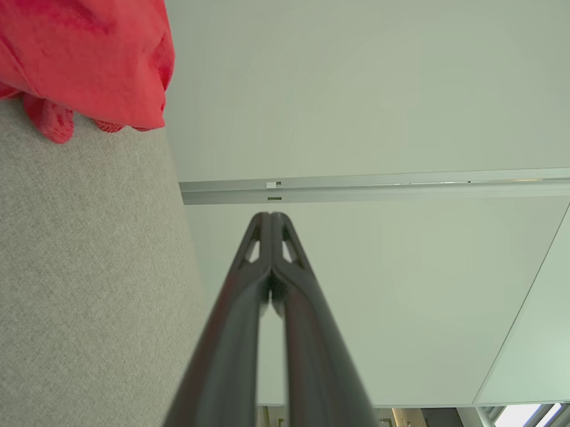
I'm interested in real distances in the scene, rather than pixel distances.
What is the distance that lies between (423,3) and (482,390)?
1.44 meters

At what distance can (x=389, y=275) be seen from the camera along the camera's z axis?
951mm

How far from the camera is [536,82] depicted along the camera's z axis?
644mm

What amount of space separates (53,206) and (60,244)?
0.03 m

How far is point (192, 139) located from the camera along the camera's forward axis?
0.70 m

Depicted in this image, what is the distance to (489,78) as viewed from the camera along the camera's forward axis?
0.64 m

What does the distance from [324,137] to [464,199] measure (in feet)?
1.29

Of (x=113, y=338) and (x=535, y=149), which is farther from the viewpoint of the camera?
(x=535, y=149)

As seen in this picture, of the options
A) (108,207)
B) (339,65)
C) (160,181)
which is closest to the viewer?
(108,207)

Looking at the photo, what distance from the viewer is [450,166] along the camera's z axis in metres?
0.76

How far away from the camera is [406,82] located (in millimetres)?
645

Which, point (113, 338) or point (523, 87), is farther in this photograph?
point (523, 87)

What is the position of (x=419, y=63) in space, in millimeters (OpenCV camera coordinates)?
(263, -295, 624)

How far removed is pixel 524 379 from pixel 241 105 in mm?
1489

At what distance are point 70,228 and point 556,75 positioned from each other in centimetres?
85.8

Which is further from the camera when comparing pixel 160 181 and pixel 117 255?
pixel 160 181

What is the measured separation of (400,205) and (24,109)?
0.79 metres

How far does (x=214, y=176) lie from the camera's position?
0.76m

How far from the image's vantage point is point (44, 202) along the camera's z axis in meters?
0.17

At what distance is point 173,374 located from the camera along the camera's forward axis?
1.225 feet

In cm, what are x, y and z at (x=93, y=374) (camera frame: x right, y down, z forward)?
(-13.9, 11.8, 21.7)

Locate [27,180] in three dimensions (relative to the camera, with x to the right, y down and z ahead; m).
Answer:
(-0.145, -0.019, 0.162)

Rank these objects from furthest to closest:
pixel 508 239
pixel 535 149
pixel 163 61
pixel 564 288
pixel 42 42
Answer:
1. pixel 564 288
2. pixel 508 239
3. pixel 535 149
4. pixel 163 61
5. pixel 42 42
